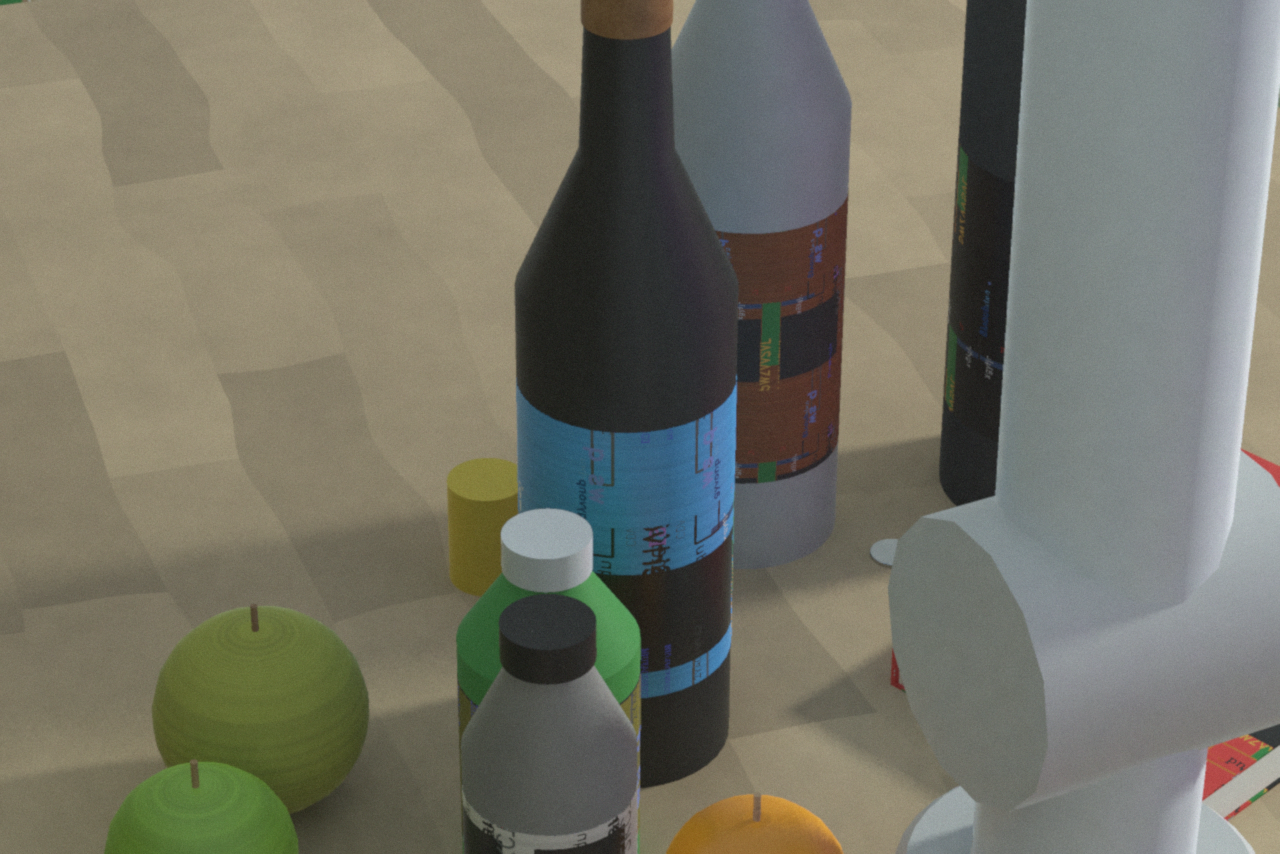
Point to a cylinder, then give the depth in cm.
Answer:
[479, 520], 129.7 cm

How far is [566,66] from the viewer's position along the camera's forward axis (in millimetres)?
1719

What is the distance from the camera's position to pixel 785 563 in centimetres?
133.5

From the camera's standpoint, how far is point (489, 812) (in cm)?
104.9

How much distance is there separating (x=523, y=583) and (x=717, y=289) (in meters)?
0.119

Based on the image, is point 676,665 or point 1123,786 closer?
point 1123,786

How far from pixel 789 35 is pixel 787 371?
0.134 m

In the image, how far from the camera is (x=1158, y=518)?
1005mm

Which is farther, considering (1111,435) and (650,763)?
(650,763)

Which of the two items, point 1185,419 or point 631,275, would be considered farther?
point 631,275

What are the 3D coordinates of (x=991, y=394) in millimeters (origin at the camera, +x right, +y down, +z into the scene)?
(138, -13, 1329)

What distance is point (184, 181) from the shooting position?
5.283ft

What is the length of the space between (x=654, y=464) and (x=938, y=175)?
0.514 meters

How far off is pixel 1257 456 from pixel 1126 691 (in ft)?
1.213

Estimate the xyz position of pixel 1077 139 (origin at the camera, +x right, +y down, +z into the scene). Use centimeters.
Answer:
(12.3, -8.1, 94.9)

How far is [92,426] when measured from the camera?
1421 mm

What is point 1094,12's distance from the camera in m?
0.927

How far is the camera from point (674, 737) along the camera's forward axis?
120.6 cm
